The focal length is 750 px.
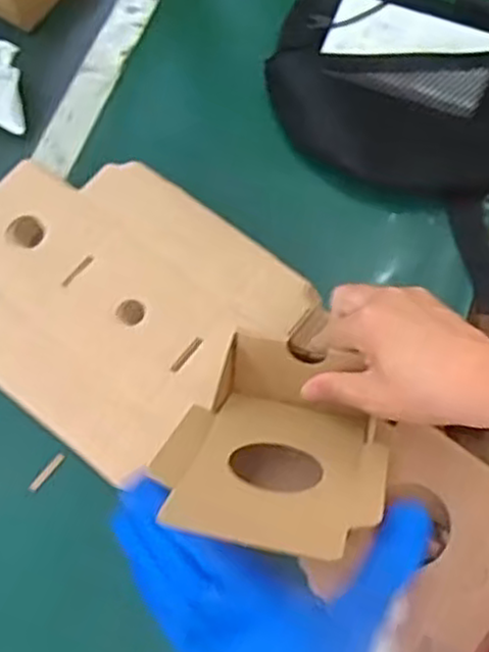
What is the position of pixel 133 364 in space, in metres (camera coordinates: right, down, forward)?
(-0.077, 0.027, 0.541)

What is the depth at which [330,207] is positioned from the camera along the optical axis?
2.049 feet

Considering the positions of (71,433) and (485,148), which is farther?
(485,148)

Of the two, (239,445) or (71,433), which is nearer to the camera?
(239,445)

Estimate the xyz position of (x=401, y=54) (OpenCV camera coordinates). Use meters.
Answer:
(0.129, -0.223, 0.606)

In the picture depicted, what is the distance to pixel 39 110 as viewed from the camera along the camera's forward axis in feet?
2.31

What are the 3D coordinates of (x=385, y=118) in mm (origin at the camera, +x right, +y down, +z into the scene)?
(118, -174, 620)

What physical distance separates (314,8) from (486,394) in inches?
16.26

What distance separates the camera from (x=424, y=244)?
588 mm

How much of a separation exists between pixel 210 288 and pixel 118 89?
21.5 cm

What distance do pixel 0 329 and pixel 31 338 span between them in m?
0.03

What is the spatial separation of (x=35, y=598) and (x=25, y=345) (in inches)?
7.02

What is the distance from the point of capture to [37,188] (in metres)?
0.60

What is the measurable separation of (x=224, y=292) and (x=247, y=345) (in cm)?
7.6

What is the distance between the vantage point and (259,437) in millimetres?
447

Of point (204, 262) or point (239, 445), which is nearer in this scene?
point (239, 445)

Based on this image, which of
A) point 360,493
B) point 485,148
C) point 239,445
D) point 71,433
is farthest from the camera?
point 485,148

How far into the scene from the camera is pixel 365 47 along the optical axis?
61.8 centimetres

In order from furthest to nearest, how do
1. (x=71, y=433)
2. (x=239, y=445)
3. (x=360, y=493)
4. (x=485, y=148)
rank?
(x=485, y=148) > (x=71, y=433) > (x=239, y=445) > (x=360, y=493)

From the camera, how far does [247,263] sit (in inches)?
21.88

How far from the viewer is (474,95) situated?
1.954 feet

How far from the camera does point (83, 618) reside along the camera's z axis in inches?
21.49

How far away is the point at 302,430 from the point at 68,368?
182 mm
